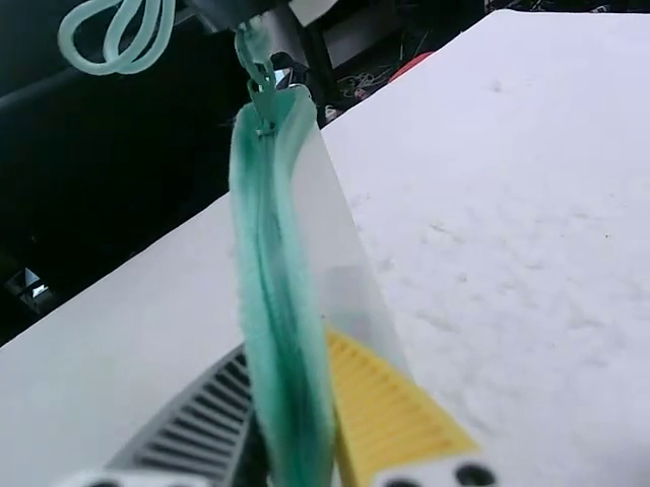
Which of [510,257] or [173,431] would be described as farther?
[510,257]

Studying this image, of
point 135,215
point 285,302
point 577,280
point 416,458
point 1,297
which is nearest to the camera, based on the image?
point 416,458

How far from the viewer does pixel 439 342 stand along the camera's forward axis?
321 millimetres

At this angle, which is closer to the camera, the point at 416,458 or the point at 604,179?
the point at 416,458

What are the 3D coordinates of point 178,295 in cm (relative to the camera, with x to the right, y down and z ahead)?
(-14.4, 5.1, 44.7)

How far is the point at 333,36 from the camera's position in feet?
7.705

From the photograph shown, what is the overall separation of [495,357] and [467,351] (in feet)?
0.058

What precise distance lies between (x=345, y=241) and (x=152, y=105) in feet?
1.222

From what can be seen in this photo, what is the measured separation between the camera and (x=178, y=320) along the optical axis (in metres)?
0.422

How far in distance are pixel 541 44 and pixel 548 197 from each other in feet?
1.035

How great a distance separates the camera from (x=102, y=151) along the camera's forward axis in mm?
634

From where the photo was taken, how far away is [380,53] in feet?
8.197

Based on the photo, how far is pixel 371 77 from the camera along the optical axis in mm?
2298

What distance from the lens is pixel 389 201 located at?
1.501 ft

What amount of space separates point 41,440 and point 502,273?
38.8 cm

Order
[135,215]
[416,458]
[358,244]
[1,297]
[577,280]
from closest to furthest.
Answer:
[416,458], [577,280], [358,244], [135,215], [1,297]

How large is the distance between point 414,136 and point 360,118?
0.320 feet

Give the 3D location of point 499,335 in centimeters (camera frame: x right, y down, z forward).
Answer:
(11.7, 6.2, 31.1)

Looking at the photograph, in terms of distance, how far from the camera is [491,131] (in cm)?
49.0

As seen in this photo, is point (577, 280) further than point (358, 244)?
No

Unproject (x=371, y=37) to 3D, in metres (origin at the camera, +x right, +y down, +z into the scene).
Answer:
(0.239, -1.092, 2.434)

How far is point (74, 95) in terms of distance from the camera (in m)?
0.581

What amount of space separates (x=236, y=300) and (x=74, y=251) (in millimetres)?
431
